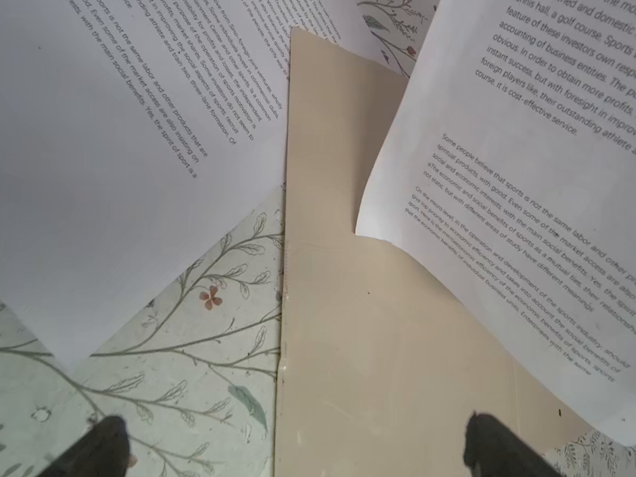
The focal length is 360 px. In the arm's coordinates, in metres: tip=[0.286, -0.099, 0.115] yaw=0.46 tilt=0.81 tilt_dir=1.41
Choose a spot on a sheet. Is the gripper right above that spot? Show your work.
Sheet: at (609, 173)
Where the gripper would land: (187, 368)
Error right in the image ≈ 0.133 m
Error up in the image ≈ 0.081 m
Image right, in the arm's axes = (cos(yaw), sin(yaw)) = (cos(0.46), sin(0.46)) = (0.896, 0.444)
Image up, in the arm's axes = (-sin(yaw), cos(yaw)) = (-0.444, 0.896)
Move = error right × image right + error up × image up = 0.133 × (0.896, 0.444) + 0.081 × (-0.444, 0.896) = (0.083, 0.132) m
Goal = tip + move = (0.286, -0.099) + (0.083, 0.132) = (0.369, 0.033) m
Length of the move = √(0.083² + 0.132²) = 0.156 m
Lined up (within 0.02 m)? 0.156 ≥ 0.02, so no
